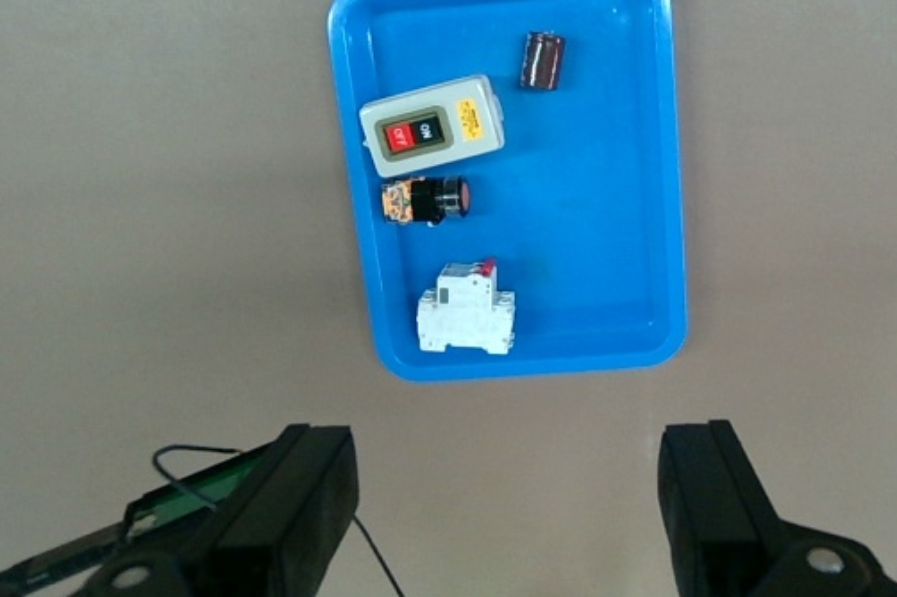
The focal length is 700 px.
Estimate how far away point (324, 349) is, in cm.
62.0
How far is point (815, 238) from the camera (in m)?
0.59
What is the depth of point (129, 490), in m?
0.66
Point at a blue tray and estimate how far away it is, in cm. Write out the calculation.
Position in the image: (576, 204)
Endpoints: (351, 185), (678, 157)
Apparent span = √((678 - 351)² + (185 - 157)²) = 328 px
Actual span ≈ 26.2 cm
Depth = focal length · actual span / apparent span = 700 · 26.2 / 328 = 55.9 cm
